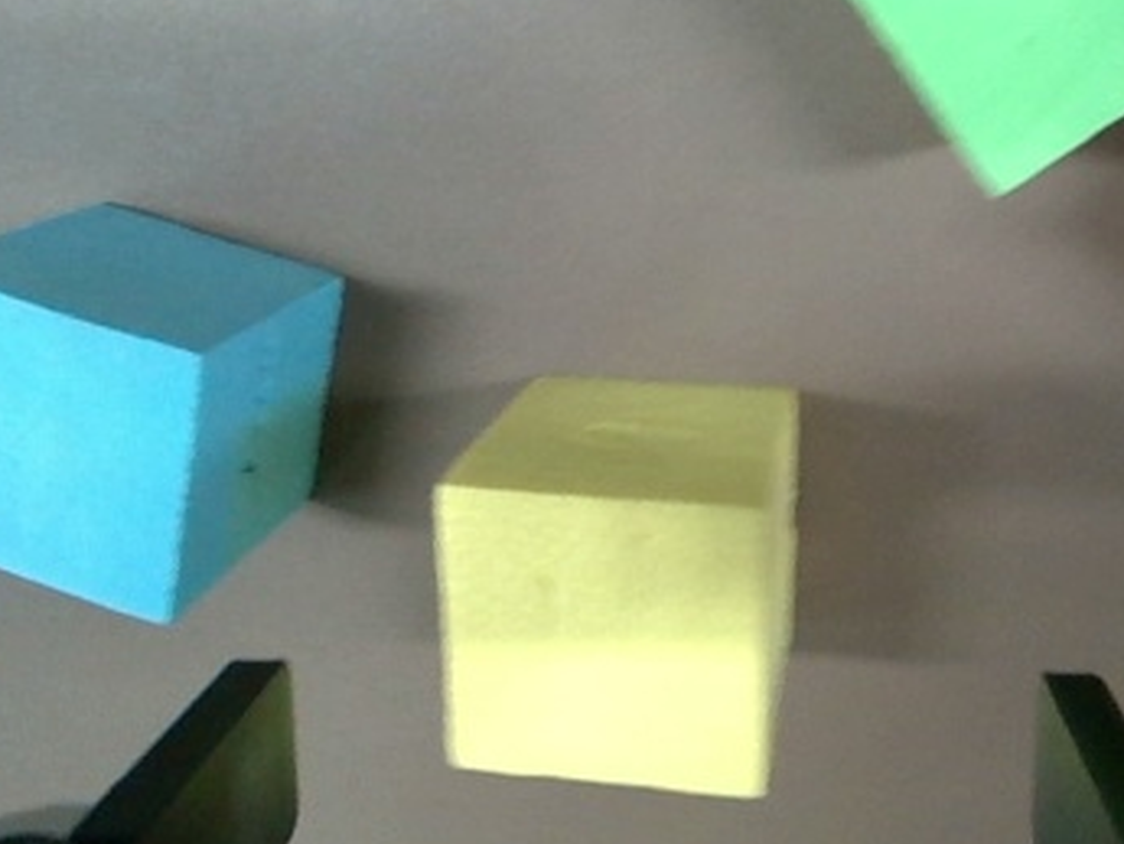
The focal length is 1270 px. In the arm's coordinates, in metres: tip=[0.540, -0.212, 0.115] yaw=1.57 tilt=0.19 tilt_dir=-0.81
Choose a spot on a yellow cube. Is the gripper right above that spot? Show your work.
Yellow cube: pixel (617, 523)
Going straight down, the gripper lands at: (731, 549)
Offset right in the image ≈ -0.020 m
Offset up in the image ≈ 0.004 m
Image right, in the arm's axes = (cos(yaw), sin(yaw)) = (cos(1.57), sin(1.57)) = (0.001, 1.000)
Image up, in the arm's axes = (-sin(yaw), cos(yaw)) = (-1.000, 0.001)
Move = offset right · image right + offset up · image up = -0.020 · (0.001, 1.000) + 0.004 · (-1.000, 0.001) = (-0.004, -0.020) m
New position = tip + move = (0.540, -0.212) + (-0.004, -0.020) = (0.536, -0.232) m
Length of the move = √((-0.004)² + (-0.020)²) = 0.02040 m
Lined up (within 0.02 m)? 0.02040 ≥ 0.02, so no
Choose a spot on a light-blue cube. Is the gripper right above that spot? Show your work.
Light-blue cube: pixel (118, 369)
Going straight down, the gripper lands at: (731, 549)
Offset right in the image ≈ -0.114 m
Offset up in the image ≈ 0.028 m
Image right, in the arm's axes = (cos(yaw), sin(yaw)) = (cos(1.57), sin(1.57)) = (0.001, 1.000)
Image up, in the arm's axes = (-sin(yaw), cos(yaw)) = (-1.000, 0.001)
Move = offset right · image right + offset up · image up = -0.114 · (0.001, 1.000) + 0.028 · (-1.000, 0.001) = (-0.028, -0.114) m
New position = tip + move = (0.540, -0.212) + (-0.028, -0.114) = (0.512, -0.326) m
Length of the move = √((-0.028)² + (-0.114)²) = 0.117 m
Lined up (within 0.02 m)? 0.117 ≥ 0.02, so no
